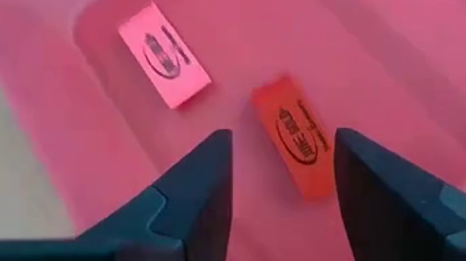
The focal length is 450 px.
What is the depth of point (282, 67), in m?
0.193
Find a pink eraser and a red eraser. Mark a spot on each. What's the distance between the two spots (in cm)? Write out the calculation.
Pink eraser: pixel (165, 56), depth ≈ 19.3 cm
Red eraser: pixel (294, 137), depth ≈ 17.6 cm
Offset in the image plane ≈ 6.4 cm
Depth offset = 19.3 − 17.6 = 1.7 cm
Distance = √(offset in the image plane² + depth offset²) = √(6.4² + 1.7²) = 6.6 cm
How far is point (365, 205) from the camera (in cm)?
8.6
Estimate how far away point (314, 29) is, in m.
0.196
